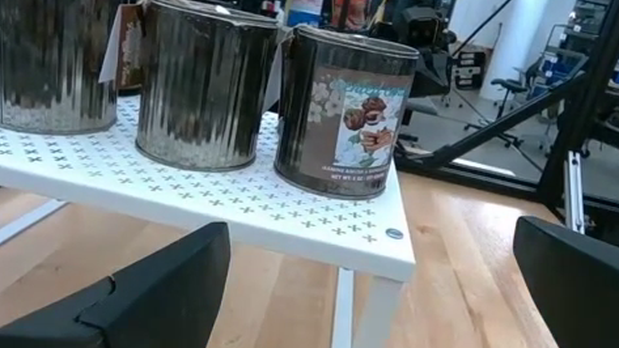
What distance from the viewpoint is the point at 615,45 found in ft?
2.08

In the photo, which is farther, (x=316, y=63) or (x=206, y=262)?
(x=316, y=63)

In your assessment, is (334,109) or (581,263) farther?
(334,109)

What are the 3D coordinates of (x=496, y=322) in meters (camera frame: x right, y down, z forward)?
(0.177, 0.141, 0.395)

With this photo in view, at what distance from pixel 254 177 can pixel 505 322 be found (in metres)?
0.30

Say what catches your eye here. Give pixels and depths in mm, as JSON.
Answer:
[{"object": "silver candle stick holders", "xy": [208, 76], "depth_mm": 229}]

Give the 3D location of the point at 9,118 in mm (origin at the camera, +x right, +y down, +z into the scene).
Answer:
(-168, -31, 244)

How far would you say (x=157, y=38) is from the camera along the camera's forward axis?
9.01 inches

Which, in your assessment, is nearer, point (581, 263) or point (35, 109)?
point (581, 263)

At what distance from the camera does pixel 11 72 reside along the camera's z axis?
234 mm

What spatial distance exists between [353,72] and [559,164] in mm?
648

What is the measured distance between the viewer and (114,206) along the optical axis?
0.21 metres

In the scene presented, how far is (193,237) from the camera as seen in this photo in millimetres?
96

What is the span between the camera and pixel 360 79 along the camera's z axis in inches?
8.80

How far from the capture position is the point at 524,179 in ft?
2.62

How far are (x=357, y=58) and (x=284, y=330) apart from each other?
22.0cm

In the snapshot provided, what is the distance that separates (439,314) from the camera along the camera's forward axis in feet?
1.28

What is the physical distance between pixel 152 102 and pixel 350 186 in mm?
122
